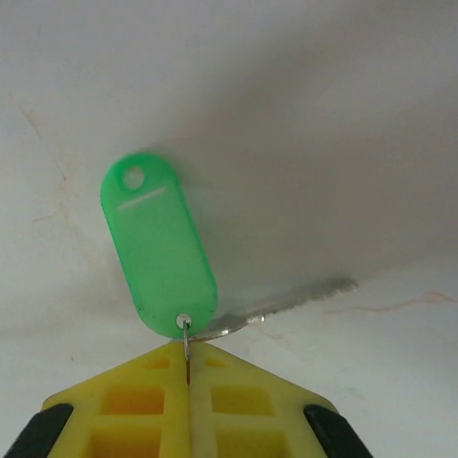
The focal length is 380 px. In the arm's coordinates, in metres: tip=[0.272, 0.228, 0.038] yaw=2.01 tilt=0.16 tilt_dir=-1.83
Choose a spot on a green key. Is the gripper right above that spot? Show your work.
Green key: at (156, 248)
Going straight down, the gripper lands at: (197, 311)
Offset right in the picture ~ -0.010 m
Offset up in the picture ~ 0.026 m
Picture right, in the arm's axes = (cos(yaw), sin(yaw)) = (cos(2.01), sin(2.01)) = (-0.425, 0.905)
Picture up, in the arm's axes = (-sin(yaw), cos(yaw)) = (-0.905, -0.425)
Move = offset right * picture right + offset up * picture up = -0.010 * (-0.425, 0.905) + 0.026 * (-0.905, -0.425) = (-0.019, -0.020) m
New position = tip + move = (0.272, 0.228) + (-0.019, -0.020) = (0.253, 0.208) m
Length of the move = sqrt((-0.019)**2 + (-0.020)**2) = 0.028 m
Lined up (within 0.02 m)? 0.028 >= 0.02, so no
